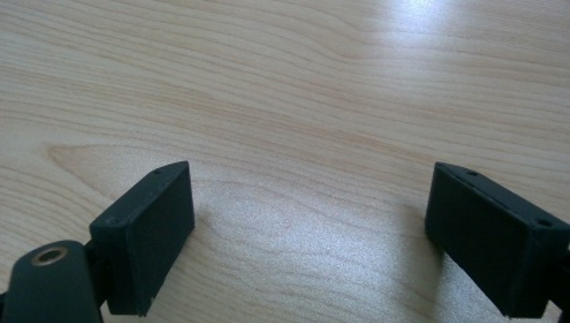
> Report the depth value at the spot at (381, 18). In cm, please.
Approx. 16.5 cm.
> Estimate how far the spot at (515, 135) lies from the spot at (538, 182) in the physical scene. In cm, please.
Approx. 2.2 cm.
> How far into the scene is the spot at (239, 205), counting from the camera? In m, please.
Approx. 0.106 m.
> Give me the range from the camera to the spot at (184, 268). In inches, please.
Approx. 3.7 in.
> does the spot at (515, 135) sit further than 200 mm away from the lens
No.
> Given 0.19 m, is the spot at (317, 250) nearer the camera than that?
Yes.
